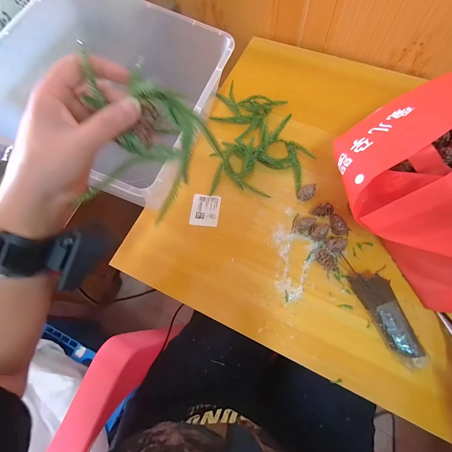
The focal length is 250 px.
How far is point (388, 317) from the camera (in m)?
0.335
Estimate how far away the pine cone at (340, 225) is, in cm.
39.7
